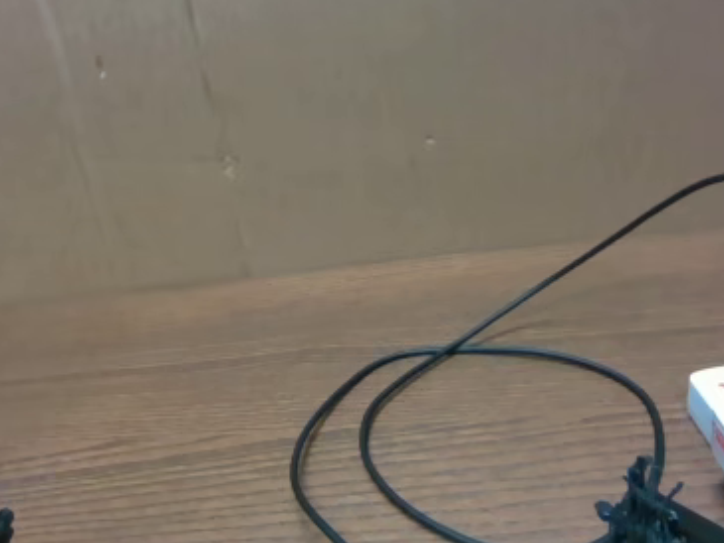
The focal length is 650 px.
How far back from the lens is pixel (522, 397) in centimetres? Answer in a sentence.
Answer: Its depth is about 42.0cm.
Based on this photo, what's the distance between pixel (381, 232) and pixel (586, 218) in centimetres? Tell me briefly.
Answer: Best guess: 18.9cm.
So how far is pixel (244, 58) from pixel (522, 397) in centimetres? Tell me briefly.
Answer: Around 37.7cm.
From this vantage point, how far off is pixel (631, 215) in centimetres? Tell me briefly.
Answer: 61.4cm.
